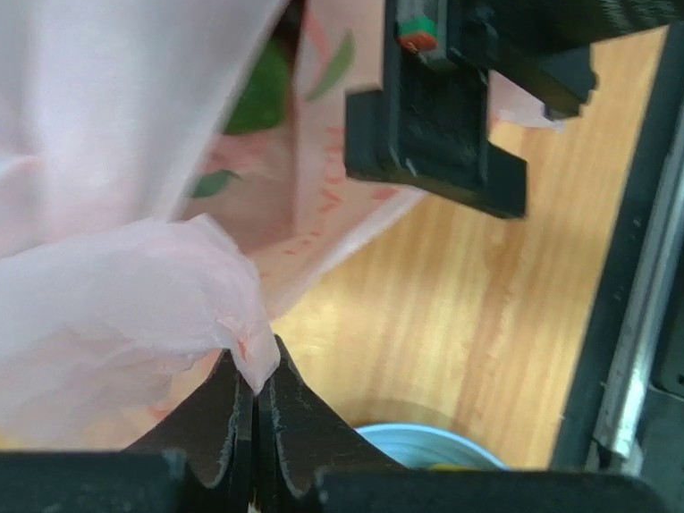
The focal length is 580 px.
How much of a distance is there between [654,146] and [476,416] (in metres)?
0.229

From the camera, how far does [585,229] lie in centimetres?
41.5

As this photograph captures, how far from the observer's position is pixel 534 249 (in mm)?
404

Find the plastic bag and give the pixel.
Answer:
(83, 270)

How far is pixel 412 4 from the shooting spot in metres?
0.146

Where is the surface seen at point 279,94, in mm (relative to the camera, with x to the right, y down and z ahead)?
(-37, -92, 333)

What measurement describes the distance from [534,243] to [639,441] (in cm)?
14.6

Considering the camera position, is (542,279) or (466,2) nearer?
(466,2)

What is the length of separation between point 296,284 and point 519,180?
168 mm

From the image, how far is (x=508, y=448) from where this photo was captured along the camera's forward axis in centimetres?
38.4

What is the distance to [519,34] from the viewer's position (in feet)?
0.540

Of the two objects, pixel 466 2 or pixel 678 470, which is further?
pixel 678 470

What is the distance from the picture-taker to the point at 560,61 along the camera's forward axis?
18.4cm

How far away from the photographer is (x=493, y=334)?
1.281ft

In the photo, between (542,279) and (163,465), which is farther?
(542,279)

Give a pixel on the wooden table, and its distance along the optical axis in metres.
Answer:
[446,310], 0.385 metres

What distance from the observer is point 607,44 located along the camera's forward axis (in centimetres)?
43.8

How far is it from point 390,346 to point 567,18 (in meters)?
0.241

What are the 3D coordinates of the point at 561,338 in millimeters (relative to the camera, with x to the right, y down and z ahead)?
(142, 54, 401)
